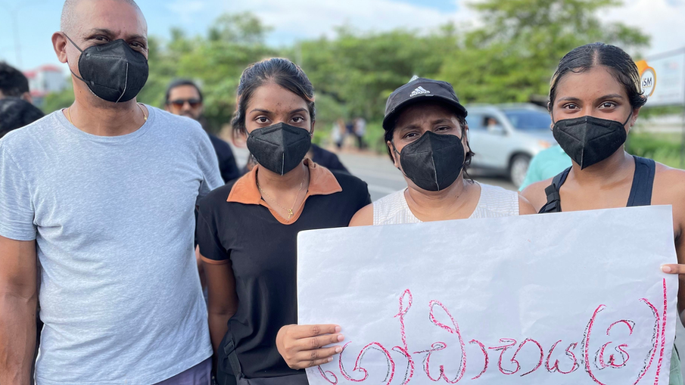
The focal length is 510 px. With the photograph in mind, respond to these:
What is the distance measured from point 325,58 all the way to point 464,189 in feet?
94.4

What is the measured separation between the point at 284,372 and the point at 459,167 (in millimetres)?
968

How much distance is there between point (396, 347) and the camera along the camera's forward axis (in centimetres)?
170

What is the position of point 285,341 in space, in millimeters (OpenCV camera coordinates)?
(-181, 475, 1636)

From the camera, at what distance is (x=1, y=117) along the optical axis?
2.46 m

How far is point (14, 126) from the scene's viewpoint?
249cm

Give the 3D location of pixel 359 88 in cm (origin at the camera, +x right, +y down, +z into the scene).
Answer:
(86, -534, 2647)

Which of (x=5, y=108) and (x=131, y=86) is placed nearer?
(x=131, y=86)

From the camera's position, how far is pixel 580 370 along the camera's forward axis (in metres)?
1.64

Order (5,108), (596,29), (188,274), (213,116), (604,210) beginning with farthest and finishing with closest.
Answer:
(213,116)
(596,29)
(5,108)
(188,274)
(604,210)

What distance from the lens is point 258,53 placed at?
36.5 meters

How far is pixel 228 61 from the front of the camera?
115ft

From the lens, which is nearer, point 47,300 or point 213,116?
point 47,300

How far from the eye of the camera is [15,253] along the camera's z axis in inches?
69.1

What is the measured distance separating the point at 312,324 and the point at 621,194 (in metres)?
1.13

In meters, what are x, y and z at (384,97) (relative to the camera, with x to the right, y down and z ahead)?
(2.12, -4.76, 25.64)

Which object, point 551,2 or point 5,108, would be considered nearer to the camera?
point 5,108

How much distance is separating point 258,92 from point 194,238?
64 centimetres

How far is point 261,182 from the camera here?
2055 millimetres

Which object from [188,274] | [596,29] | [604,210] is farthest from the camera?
[596,29]

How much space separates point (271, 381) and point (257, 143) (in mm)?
878

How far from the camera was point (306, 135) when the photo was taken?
201 centimetres

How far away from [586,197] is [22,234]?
1.94 metres
